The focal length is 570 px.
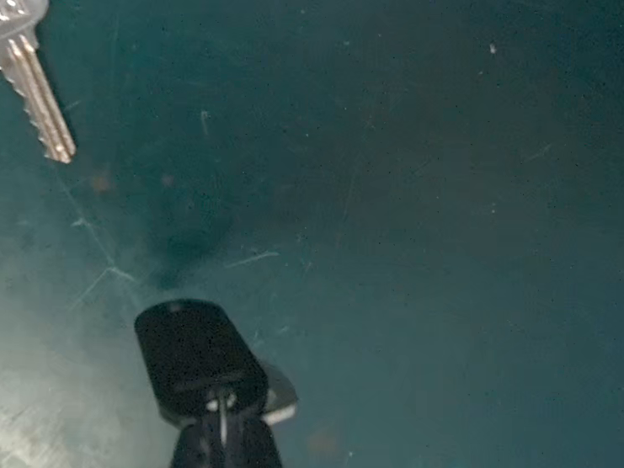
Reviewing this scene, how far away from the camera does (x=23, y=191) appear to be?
0.137 metres

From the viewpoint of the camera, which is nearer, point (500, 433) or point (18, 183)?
point (18, 183)

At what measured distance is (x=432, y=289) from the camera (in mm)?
183

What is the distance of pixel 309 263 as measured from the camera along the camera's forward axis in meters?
0.168

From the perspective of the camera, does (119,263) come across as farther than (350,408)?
No

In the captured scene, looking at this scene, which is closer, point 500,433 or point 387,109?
point 387,109

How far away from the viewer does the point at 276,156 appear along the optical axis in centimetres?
15.9

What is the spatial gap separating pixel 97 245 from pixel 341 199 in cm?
7.0

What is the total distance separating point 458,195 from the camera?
0.592ft

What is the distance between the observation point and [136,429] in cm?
15.9

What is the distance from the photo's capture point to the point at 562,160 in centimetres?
19.0

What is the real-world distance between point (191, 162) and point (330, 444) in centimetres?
8.8

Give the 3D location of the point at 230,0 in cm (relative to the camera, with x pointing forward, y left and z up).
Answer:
(14.7, 2.3, 6.0)

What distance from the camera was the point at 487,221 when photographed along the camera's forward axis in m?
0.185

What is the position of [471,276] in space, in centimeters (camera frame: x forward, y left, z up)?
(18.7, -4.5, -1.0)

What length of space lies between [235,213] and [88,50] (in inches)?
2.27

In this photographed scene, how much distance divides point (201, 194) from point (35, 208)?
1.76 inches

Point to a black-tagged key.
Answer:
(184, 353)
